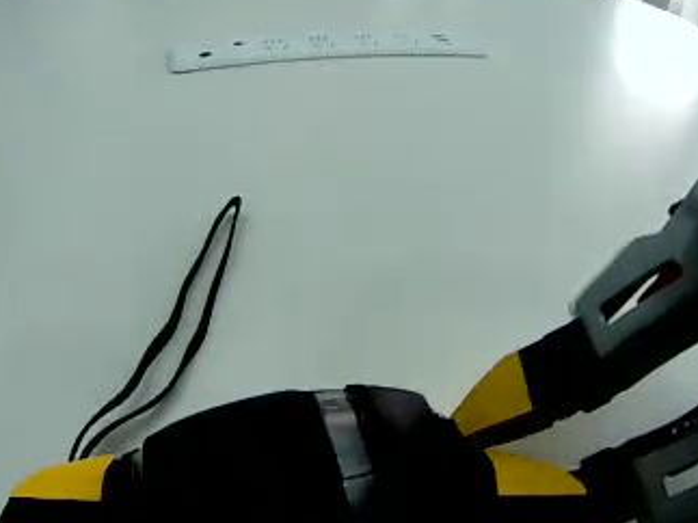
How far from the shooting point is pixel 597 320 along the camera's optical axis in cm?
11.9

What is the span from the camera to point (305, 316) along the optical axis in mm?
188

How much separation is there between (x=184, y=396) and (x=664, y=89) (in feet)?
2.159

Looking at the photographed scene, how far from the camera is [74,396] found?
5.83 inches

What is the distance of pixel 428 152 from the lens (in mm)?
277

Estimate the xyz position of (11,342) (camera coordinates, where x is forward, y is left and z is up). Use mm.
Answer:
(156, 145, -36)

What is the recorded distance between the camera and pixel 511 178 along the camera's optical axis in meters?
0.272

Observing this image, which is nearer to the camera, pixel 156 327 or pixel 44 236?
pixel 156 327

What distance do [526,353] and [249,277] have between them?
120 mm

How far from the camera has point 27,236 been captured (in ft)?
0.636

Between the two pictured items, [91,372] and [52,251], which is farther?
[52,251]

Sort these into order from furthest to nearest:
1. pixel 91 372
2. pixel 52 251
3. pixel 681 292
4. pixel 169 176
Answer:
pixel 169 176 > pixel 52 251 > pixel 91 372 > pixel 681 292

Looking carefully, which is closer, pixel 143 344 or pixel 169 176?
pixel 143 344

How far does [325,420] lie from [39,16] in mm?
604

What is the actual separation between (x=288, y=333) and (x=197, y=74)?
9.26 inches

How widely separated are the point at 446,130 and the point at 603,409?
0.668 ft

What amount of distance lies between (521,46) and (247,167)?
14.99 inches

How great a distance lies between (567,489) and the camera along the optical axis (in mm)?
82

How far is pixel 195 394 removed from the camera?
15.9 cm

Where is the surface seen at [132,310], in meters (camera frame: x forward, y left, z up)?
(0.178, 0.091, -0.021)

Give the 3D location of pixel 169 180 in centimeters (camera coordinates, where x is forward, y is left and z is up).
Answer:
(23.3, 9.7, 4.4)

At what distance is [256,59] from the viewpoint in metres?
0.337

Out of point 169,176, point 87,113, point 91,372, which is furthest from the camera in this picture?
point 87,113
